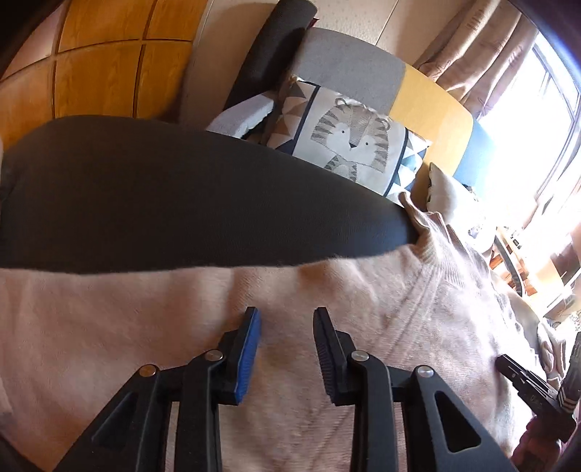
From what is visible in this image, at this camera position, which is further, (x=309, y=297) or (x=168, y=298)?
(x=309, y=297)

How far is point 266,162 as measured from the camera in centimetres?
26.2

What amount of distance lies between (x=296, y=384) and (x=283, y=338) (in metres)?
0.029

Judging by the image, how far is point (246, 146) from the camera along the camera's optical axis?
0.906 ft

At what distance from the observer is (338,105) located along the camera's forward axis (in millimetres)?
559

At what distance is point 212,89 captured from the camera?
842 mm

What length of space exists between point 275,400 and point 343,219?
189 millimetres

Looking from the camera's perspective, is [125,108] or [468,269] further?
[125,108]

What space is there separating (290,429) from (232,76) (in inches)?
46.89

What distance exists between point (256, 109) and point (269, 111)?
0.123 m

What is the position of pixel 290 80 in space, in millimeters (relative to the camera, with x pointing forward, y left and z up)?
(576, -15, 568)

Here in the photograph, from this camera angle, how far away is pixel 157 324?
10.5 cm

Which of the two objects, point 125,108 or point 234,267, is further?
point 125,108

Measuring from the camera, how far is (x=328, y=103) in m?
0.556

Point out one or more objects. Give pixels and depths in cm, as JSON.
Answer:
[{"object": "dark table", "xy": [182, 203], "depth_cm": 17.6}, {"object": "beige sweater", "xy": [145, 327], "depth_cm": 10.1}]

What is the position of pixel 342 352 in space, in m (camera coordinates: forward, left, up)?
(0.083, -0.023, -0.040)

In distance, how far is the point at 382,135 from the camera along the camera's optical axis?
1.919 feet

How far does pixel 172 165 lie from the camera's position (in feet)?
0.674
